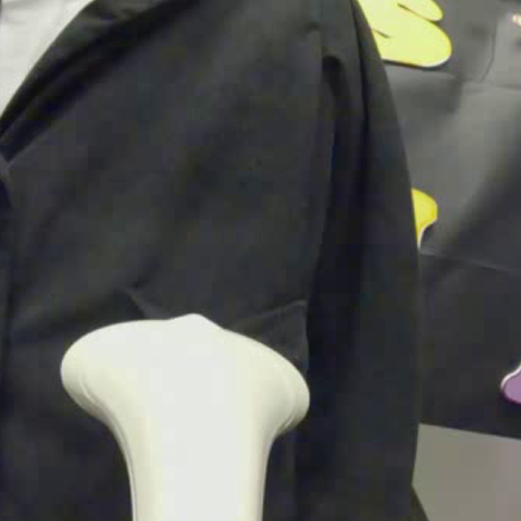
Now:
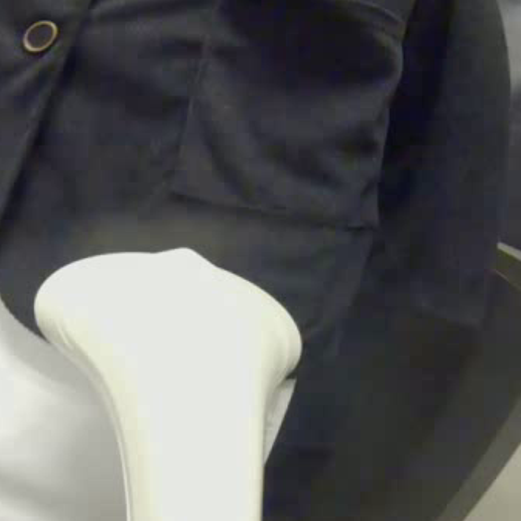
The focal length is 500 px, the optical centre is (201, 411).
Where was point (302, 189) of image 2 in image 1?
hidden
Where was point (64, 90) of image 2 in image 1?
[4, 420]
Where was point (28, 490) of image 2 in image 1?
out of view
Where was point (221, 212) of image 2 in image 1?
out of view
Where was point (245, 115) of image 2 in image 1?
hidden
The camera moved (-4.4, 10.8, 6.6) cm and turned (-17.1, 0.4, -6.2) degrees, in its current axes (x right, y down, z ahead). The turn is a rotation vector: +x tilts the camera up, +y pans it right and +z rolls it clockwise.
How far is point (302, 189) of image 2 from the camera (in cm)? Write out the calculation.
Match in image 1: hidden, so can't triangulate
Depth ≈ 21.8 cm
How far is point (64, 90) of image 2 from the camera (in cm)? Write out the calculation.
Match in image 1: (4, 420)
Lens distortion: too large to triangulate
Depth ≈ 20.7 cm
